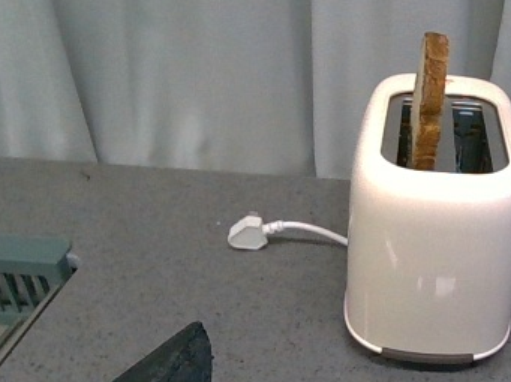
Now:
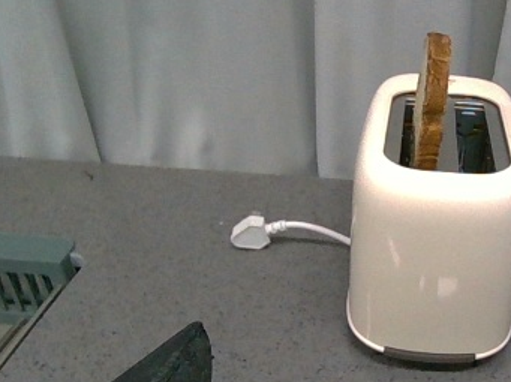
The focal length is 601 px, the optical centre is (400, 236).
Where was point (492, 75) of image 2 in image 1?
[489, 75]
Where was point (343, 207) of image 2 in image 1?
[341, 207]
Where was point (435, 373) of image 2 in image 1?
[432, 374]
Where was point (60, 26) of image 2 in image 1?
[57, 26]
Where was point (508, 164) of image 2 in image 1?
[506, 163]
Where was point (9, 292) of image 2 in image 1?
[5, 293]
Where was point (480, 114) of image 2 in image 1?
[477, 114]
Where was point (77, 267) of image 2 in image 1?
[73, 268]
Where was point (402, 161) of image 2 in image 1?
[399, 161]
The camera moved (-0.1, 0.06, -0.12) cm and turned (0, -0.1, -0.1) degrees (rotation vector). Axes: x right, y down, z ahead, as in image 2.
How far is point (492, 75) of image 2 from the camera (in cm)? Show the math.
In image 1: (489, 75)
Lens distortion: small
Corrected for the turn = (489, 75) rotated by (0, 0.1, 0.1) degrees = (490, 75)
Parallax in x = 490 - 492 = -2 px, too small to triangulate
Depth by eye ≈ 66.7 cm
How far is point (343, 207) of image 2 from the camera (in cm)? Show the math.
In image 1: (341, 207)
Lens distortion: small
Corrected for the turn = (341, 207) rotated by (0, 0.1, 0.1) degrees = (342, 207)
Parallax in x = 342 - 343 = -1 px, too small to triangulate
Depth by eye ≈ 67.7 cm
